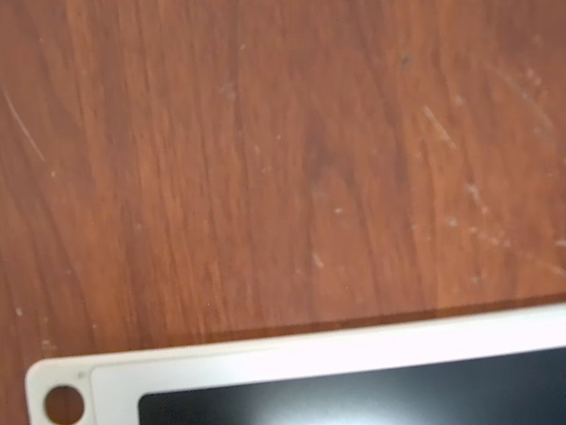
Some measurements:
Range to point (x=167, y=299)? Measured from the camera, point (x=167, y=299) is 78 mm away.
What distance separates point (x=167, y=299) from point (x=482, y=60)? The segment joining point (x=167, y=299) and point (x=482, y=60) has a length of 70 mm.
how far is point (x=63, y=370) from point (x=515, y=380) in real life As the crow flies, point (x=515, y=380) to point (x=63, y=370) is 82 mm.
what is distance between point (x=355, y=129) and point (x=161, y=244) Between point (x=355, y=129) and point (x=161, y=244), the distance is 40 mm.
Depth estimate for point (x=515, y=380), please. The distance from the camera to point (x=515, y=380) is 91 mm.
Of point (x=482, y=60) and point (x=63, y=370), which sits deeper in the scene? Comparing point (x=63, y=370) and point (x=482, y=60), the more distant object is point (x=482, y=60).
Camera distance of point (x=355, y=129)? Point (x=355, y=129) lies at roughly 91 mm from the camera.
